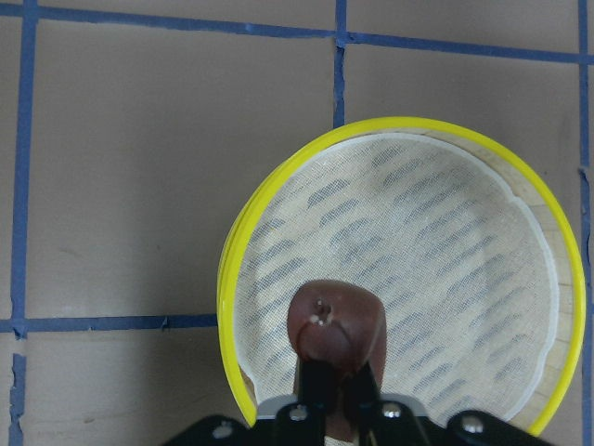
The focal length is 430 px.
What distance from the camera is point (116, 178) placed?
0.336 meters

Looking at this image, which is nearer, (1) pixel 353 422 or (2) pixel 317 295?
(1) pixel 353 422

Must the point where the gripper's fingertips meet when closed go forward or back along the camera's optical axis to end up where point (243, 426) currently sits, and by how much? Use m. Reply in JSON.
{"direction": "back", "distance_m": 0.050}

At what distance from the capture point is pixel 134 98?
340 millimetres

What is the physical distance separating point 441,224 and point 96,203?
260mm

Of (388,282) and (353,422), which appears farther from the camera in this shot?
(388,282)

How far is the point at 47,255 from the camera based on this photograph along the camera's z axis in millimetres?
326

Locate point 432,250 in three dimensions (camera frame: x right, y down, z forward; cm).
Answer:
(9.5, 1.8, 30.8)

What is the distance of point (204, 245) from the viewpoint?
1.136 ft

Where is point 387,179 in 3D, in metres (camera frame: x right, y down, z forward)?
(0.059, -0.030, 0.288)

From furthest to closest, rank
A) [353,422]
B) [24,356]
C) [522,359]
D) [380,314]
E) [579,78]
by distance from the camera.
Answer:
1. [579,78]
2. [24,356]
3. [522,359]
4. [380,314]
5. [353,422]

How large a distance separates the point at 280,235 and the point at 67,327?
7.23 inches

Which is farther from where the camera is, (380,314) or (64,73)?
(64,73)

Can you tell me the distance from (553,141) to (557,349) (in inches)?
8.56

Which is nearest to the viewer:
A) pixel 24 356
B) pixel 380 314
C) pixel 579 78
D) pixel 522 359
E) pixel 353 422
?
pixel 353 422

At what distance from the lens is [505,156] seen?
0.264m

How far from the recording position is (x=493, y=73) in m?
0.396

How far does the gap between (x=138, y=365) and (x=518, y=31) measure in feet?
1.458

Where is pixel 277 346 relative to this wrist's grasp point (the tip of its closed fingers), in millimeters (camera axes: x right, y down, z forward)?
(-27, 23, 127)

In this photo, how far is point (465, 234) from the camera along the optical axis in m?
0.305

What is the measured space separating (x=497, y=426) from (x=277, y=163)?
28.0 centimetres

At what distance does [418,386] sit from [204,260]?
185 mm

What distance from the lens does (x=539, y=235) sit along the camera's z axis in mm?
285

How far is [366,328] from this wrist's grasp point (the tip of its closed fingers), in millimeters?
27

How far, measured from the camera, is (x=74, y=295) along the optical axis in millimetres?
328

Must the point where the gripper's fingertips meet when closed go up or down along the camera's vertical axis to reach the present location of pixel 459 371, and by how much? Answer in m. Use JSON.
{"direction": "down", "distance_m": 0.045}

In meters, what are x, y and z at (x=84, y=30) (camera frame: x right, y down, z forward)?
(-0.168, -0.152, 0.335)
